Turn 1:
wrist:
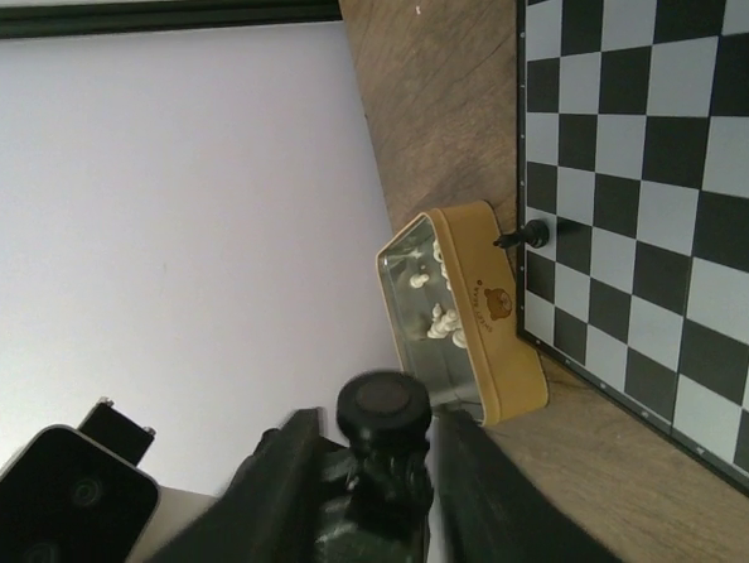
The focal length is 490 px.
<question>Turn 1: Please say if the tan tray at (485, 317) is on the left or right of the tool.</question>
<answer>right</answer>
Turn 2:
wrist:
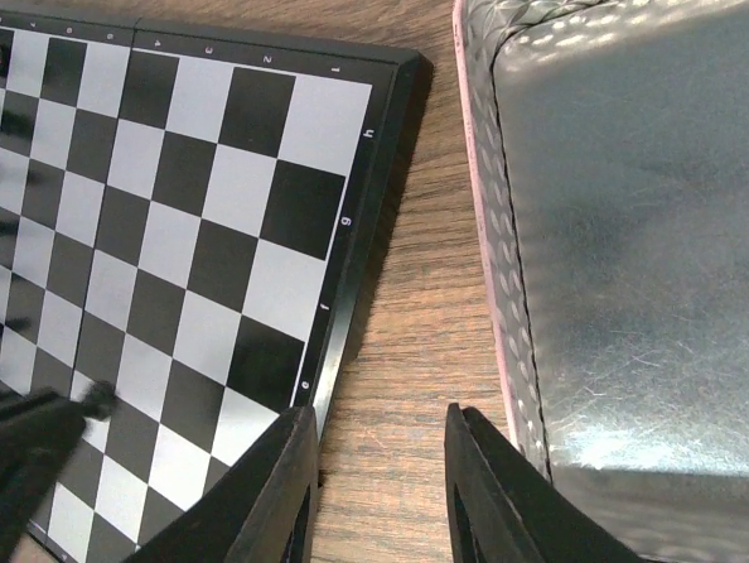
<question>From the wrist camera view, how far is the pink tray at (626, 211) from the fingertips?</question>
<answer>around 11cm</answer>
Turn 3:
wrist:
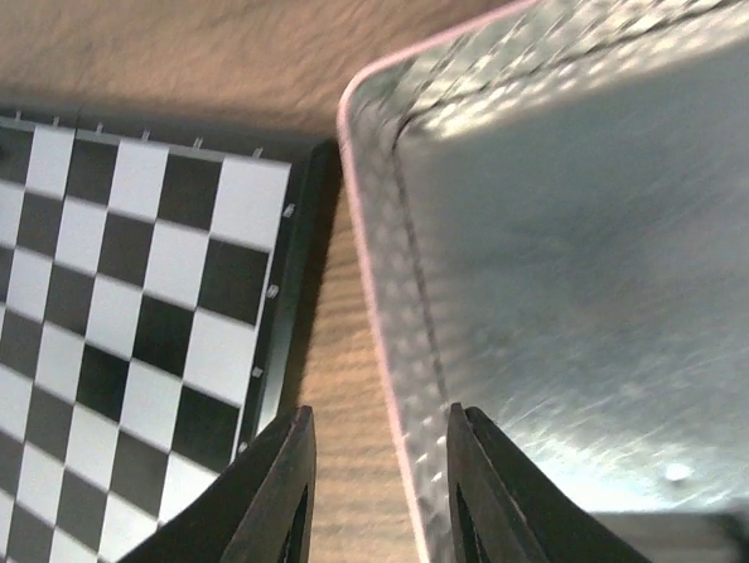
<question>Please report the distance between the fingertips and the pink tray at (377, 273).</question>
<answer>around 6cm</answer>
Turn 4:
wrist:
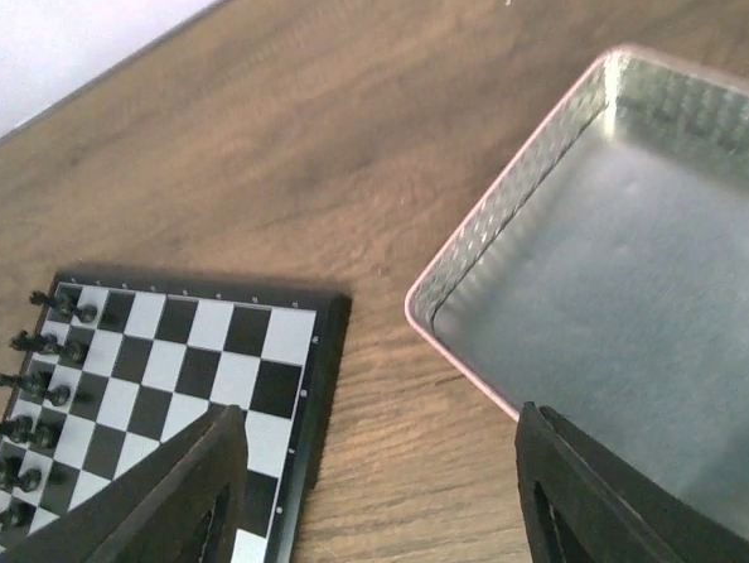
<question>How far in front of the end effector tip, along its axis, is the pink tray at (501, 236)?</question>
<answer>around 19cm</answer>
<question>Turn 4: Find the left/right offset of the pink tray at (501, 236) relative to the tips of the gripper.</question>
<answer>7cm to the right</answer>
